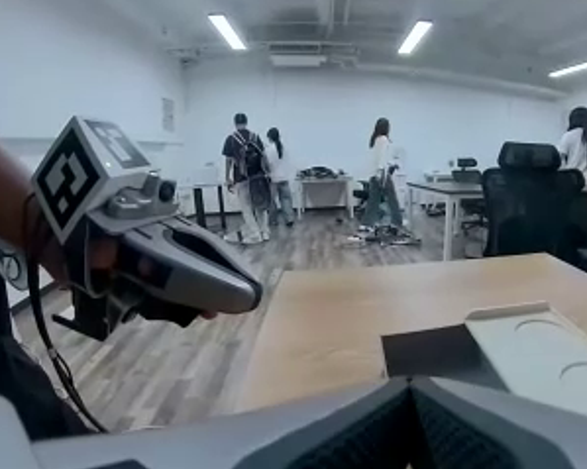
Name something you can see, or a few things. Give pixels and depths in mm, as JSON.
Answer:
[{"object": "box", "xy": [572, 371], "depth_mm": 202}]

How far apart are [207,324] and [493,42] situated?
6.202 m

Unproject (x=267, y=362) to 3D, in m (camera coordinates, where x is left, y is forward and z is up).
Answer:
(0.048, 0.471, -0.200)

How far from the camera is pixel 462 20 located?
12.006 feet

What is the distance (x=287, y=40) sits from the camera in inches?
186.75

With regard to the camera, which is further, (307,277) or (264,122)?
(264,122)

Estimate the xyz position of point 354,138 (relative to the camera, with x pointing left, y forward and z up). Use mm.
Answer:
(-1049, 5290, 1788)

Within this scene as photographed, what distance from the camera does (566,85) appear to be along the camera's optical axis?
4.041 meters

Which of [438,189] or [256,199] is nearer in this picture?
[438,189]

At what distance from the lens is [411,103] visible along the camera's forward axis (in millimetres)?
4973

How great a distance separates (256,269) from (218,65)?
14.253 ft

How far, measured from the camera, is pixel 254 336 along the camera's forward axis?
201.0 centimetres

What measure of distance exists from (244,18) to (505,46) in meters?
4.746

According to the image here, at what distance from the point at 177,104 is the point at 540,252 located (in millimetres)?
6063

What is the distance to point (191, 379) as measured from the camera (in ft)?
5.463

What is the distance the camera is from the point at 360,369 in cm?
41.4

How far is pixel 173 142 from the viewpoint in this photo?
214.42 inches

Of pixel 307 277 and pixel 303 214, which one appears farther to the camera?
pixel 303 214
